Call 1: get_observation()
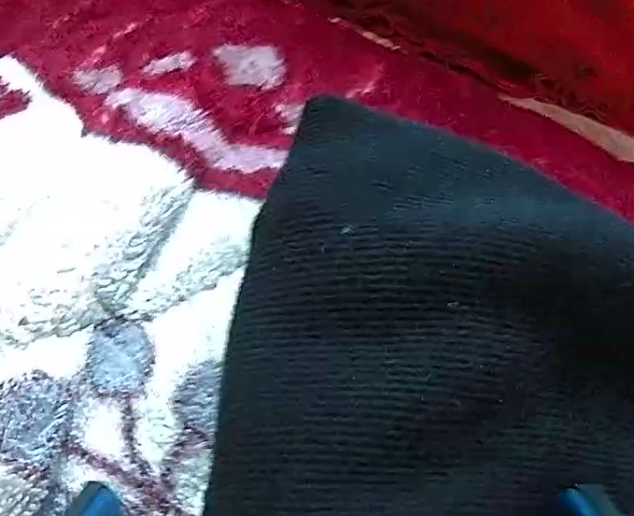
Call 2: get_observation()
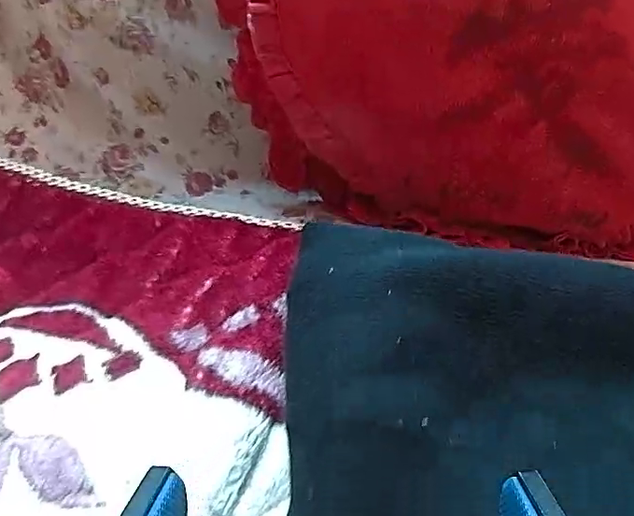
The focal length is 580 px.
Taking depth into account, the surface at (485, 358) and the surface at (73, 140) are 40.7 centimeters apart.
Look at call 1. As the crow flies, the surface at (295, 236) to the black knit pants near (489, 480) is 5.9 centimeters.
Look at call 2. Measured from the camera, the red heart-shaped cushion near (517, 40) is 30.0 centimeters away.
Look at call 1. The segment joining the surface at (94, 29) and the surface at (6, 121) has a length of 6.5 centimeters.
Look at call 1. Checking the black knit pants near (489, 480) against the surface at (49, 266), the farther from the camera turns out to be the surface at (49, 266).
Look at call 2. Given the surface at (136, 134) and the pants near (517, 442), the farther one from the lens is the surface at (136, 134).
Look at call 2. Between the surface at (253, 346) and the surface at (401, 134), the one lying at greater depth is the surface at (401, 134).
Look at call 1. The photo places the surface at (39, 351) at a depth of 12.9 centimeters.
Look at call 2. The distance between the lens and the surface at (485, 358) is 19.1 centimeters.
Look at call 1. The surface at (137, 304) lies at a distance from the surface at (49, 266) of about 2.7 centimeters.
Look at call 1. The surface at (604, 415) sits 10.8 centimeters from the camera.
